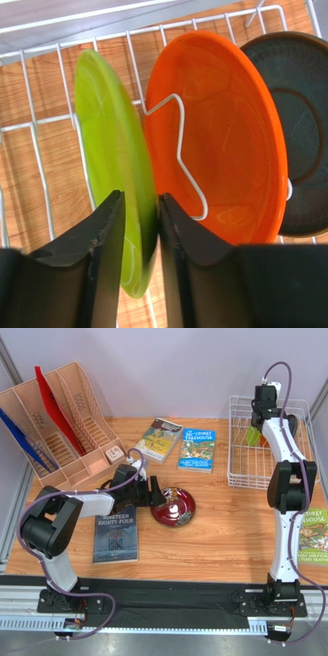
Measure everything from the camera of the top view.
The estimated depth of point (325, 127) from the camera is 183 mm.
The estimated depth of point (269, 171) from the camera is 140 mm.
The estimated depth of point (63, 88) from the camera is 253 mm.
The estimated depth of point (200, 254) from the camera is 70 mm.
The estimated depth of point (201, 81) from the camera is 177 mm.
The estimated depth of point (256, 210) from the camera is 154 mm.
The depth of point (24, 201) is 244 mm.
